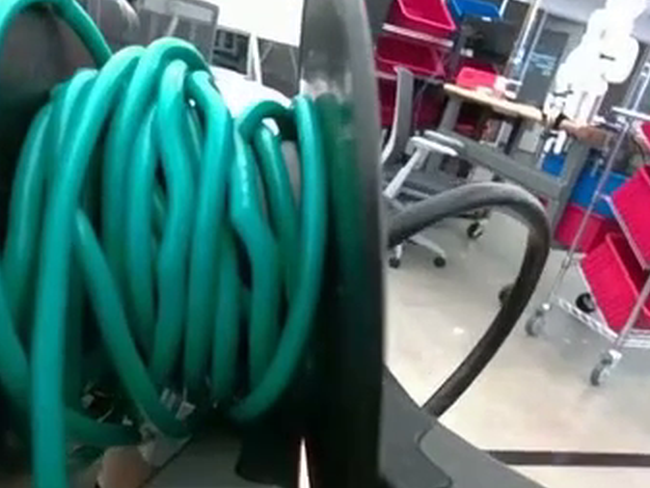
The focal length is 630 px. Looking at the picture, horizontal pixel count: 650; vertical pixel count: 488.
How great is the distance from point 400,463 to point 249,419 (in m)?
0.019

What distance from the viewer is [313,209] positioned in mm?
82

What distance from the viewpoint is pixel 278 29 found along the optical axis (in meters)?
4.638

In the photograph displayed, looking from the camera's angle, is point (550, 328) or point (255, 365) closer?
point (255, 365)

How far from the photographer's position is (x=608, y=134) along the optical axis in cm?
315.4

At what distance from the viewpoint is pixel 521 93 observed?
3.955 meters

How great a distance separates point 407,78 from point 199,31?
1.215m

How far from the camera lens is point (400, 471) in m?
0.065

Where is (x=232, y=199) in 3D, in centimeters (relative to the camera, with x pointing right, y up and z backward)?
(-1.3, 0.6, -8.3)

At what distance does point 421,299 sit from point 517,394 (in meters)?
0.771

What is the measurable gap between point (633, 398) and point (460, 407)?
3.192ft

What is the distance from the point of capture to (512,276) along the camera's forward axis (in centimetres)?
390.7

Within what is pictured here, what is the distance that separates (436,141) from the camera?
11.800 ft

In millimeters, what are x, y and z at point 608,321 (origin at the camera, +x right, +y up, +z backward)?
(1238, -343, -2918)

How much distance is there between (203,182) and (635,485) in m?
2.504

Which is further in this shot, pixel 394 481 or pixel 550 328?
pixel 550 328

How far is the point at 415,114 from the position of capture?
12.949ft

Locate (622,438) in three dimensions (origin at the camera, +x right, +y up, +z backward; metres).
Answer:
(1.107, -0.736, -2.481)

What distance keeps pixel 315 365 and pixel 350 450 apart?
0.053ft

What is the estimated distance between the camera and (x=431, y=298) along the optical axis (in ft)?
10.742

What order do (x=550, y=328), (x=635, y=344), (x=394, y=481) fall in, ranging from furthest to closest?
(x=550, y=328) → (x=635, y=344) → (x=394, y=481)

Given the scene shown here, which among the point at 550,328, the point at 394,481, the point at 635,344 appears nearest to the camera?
the point at 394,481
